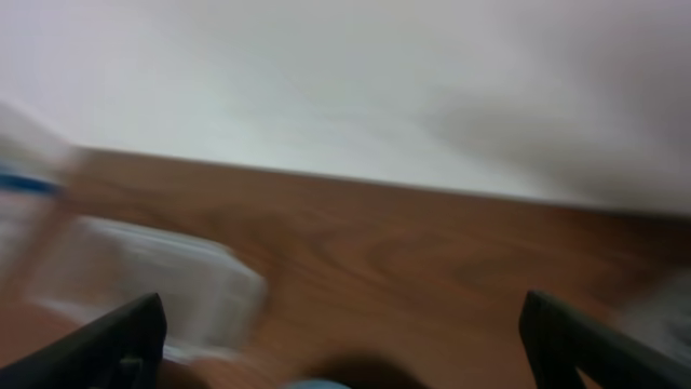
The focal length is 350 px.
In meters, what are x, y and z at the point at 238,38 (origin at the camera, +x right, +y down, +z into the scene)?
(-0.098, -0.146, 0.329)

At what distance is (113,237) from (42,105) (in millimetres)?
351

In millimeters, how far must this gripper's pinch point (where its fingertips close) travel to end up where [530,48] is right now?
237

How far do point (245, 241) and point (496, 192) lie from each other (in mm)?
371

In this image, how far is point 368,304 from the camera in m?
0.429

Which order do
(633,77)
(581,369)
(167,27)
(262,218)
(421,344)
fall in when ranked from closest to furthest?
(581,369), (633,77), (167,27), (421,344), (262,218)

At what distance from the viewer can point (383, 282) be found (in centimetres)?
43.5

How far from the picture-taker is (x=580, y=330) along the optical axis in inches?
2.88

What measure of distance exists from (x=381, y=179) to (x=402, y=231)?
0.259 feet

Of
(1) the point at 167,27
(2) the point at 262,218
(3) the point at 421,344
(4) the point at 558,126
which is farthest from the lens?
(2) the point at 262,218

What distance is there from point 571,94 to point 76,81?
2.139ft

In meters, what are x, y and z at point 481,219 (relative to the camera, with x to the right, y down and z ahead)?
(0.169, 0.033, 0.427)

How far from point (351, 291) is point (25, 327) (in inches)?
25.54

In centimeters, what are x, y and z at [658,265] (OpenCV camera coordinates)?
(30.7, 7.0, 33.7)

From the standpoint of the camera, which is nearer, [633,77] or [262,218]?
[633,77]

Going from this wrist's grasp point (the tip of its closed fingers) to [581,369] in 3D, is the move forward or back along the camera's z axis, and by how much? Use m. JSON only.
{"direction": "back", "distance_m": 0.021}

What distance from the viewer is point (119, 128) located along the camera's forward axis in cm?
65.4

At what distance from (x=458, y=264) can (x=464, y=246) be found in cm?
2.3

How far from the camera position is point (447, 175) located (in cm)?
42.4

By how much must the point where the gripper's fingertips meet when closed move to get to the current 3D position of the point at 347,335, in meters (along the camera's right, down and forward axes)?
(0.006, 0.137, 0.326)

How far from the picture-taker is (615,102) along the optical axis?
0.835 feet

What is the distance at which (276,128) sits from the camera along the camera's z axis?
1.501 ft

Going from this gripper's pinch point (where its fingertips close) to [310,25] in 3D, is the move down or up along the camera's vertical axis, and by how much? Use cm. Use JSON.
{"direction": "up", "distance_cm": 17.2}

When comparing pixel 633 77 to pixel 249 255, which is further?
pixel 249 255

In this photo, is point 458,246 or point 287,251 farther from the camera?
point 287,251

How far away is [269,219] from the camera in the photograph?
55.6 centimetres

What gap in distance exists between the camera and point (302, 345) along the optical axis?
43.5 cm
